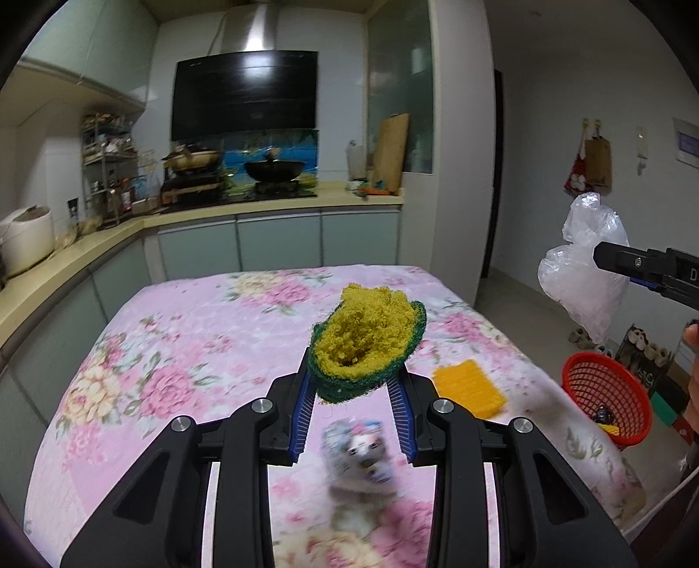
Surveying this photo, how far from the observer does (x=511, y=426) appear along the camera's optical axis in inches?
2.26

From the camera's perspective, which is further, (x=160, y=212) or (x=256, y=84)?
(x=256, y=84)

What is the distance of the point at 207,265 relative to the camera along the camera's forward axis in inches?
40.75

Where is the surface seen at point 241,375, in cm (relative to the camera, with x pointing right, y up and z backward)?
(-12.5, -9.9, -28.5)

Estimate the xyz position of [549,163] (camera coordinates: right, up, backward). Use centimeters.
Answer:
(155.6, 98.9, -148.0)

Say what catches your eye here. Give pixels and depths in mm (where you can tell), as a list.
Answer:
- blurred crumpled wrapper (360,450): 187 mm
- basket (605,396)
- yellow-and-green scouring sponge (369,339): 86 mm
- flat yellow cloth (469,387): 246 mm
- bag (581,267)
- floral tablecloth (174,350): 306 mm

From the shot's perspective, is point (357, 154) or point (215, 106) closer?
point (215, 106)

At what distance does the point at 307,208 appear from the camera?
1091mm

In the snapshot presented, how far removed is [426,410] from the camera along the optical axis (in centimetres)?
7.2

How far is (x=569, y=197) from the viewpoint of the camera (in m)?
1.40

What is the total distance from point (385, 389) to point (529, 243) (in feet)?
7.38

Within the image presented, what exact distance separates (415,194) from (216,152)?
3.130 feet

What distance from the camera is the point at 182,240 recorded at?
3.146 feet

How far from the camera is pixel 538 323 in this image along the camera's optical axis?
158.6cm

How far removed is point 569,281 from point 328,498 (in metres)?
0.24

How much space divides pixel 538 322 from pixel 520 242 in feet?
2.48

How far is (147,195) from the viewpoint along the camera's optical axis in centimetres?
110.7

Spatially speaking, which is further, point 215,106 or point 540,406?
point 215,106
